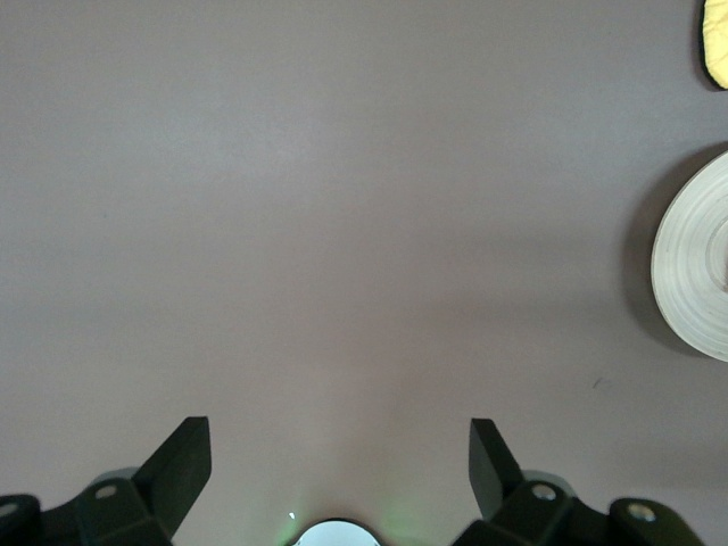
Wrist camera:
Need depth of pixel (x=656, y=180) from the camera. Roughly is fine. 23 inches or so.
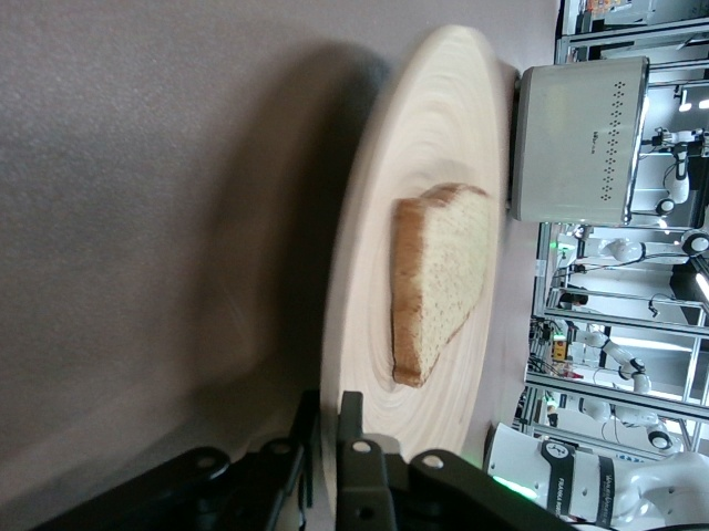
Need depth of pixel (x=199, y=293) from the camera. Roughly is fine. 6 inches or so.
